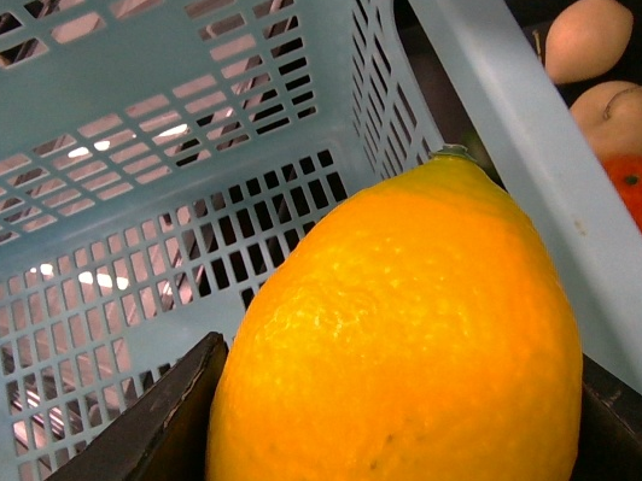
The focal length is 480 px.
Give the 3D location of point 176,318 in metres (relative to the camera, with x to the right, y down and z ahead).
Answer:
(-0.097, 0.053, 0.325)

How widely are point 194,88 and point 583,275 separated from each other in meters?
0.231

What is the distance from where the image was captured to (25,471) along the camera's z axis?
12.64 inches

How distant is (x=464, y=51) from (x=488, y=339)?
97 millimetres

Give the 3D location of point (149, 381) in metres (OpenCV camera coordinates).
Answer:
(-0.115, 0.095, 0.324)

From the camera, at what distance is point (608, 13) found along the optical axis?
17.85 inches

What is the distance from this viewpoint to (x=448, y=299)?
0.216 ft

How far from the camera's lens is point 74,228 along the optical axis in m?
0.344

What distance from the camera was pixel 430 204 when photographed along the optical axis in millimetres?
75

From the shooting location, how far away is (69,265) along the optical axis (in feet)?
1.129

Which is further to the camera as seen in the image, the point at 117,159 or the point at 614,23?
the point at 614,23

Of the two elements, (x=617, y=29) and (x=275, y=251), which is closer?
(x=275, y=251)

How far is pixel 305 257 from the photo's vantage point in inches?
3.07

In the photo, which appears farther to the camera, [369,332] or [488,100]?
[488,100]

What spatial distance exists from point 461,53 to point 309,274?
0.094 m

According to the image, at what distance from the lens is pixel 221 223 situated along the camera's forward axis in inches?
13.36

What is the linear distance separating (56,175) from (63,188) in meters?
0.017

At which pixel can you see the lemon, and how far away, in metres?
[409,359], 0.064 metres
